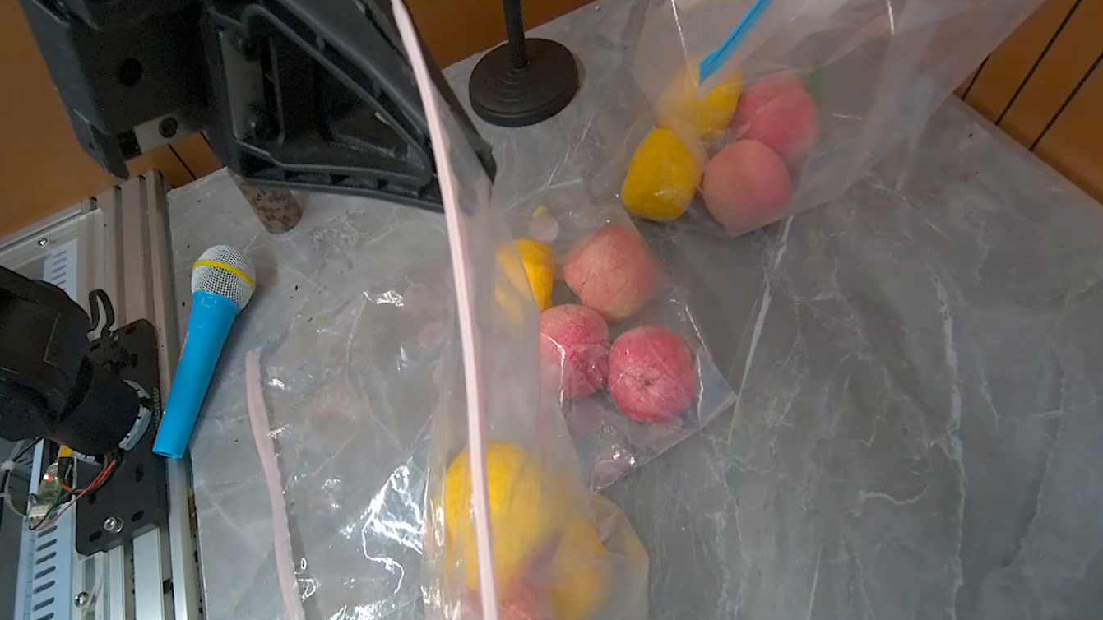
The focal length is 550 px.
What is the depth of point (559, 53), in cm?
57.6
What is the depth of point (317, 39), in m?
0.129
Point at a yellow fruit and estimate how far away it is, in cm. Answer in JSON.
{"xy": [664, 168], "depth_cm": 42.8}
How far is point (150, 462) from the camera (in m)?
0.446
